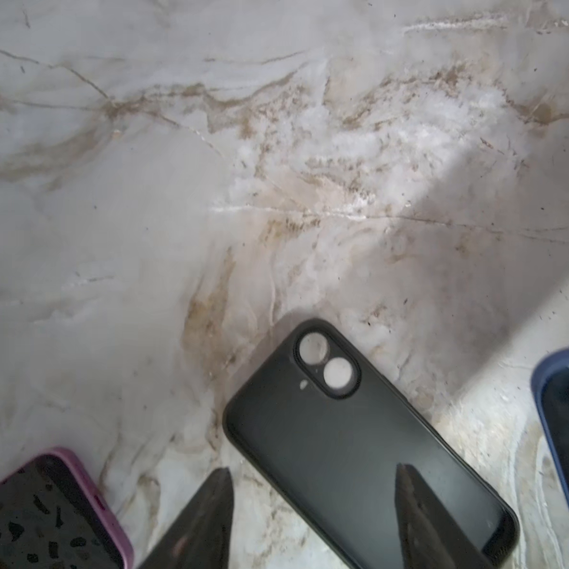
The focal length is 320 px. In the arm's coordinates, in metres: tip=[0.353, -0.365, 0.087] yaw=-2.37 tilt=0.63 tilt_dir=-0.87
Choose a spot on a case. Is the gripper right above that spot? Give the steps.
Case: pixel (340, 439)
Where the gripper would land: (305, 433)
Error right in the picture ≈ 0.019 m
Error up in the picture ≈ -0.003 m
Picture right, in the arm's axes = (cos(yaw), sin(yaw)) = (cos(-2.37), sin(-2.37)) = (-0.717, -0.697)
Picture up, in the arm's axes = (-sin(yaw), cos(yaw)) = (0.697, -0.717)
Move = error right × picture right + error up × picture up = 0.019 × (-0.717, -0.697) + (-0.003) × (0.697, -0.717) = (-0.016, -0.011) m
Target = tip + move = (0.353, -0.365) + (-0.016, -0.011) = (0.337, -0.376) m
Distance to move = √((-0.016)² + (-0.011)²) = 0.019 m
Lined up (within 0.02 m)? 0.019 < 0.02, so yes
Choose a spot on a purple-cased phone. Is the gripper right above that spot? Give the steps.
Purple-cased phone: pixel (26, 519)
Where the gripper would land: (305, 433)
Error right in the picture ≈ -0.130 m
Error up in the picture ≈ -0.032 m
Picture right, in the arm's axes = (cos(yaw), sin(yaw)) = (cos(-2.37), sin(-2.37)) = (-0.717, -0.697)
Picture up, in the arm's axes = (-sin(yaw), cos(yaw)) = (0.697, -0.717)
Move = error right × picture right + error up × picture up = -0.130 × (-0.717, -0.697) + (-0.032) × (0.697, -0.717) = (0.071, 0.114) m
Target = tip + move = (0.353, -0.365) + (0.071, 0.114) = (0.424, -0.251) m
Distance to move = √(0.071² + 0.114²) = 0.134 m
Lined up (within 0.02 m)? 0.134 ≥ 0.02, so no
